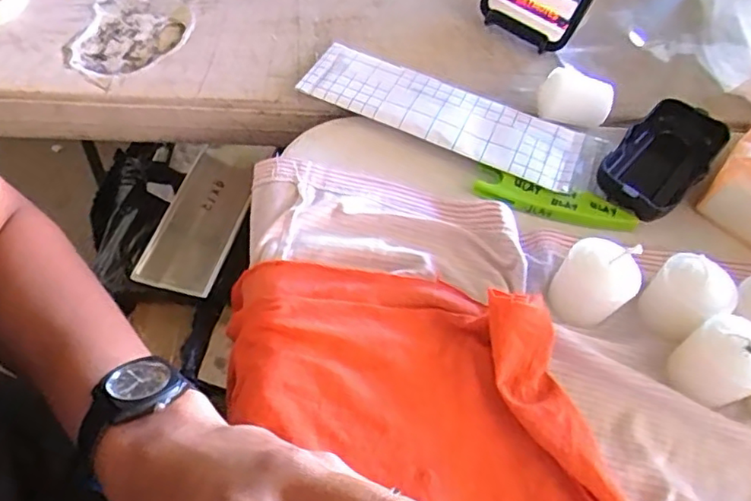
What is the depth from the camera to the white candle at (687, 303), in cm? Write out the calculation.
Edges: (716, 263), (659, 334)
Real span parallel to the image plane ~ 5.1 cm
Apparent span = sqrt((716 - 659)**2 + (334 - 263)**2) = 91 px
Focal length ~ 580 px
Depth = focal length * real span / apparent span = 580 * 5.1 / 91 = 32.5 cm
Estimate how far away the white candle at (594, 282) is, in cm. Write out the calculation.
Edges: (549, 282), (642, 282)
Real span parallel to the image plane ~ 5.1 cm
Apparent span = 642 - 549 = 93 px
Depth = focal length * real span / apparent span = 580 * 5.1 / 93 = 31.8 cm
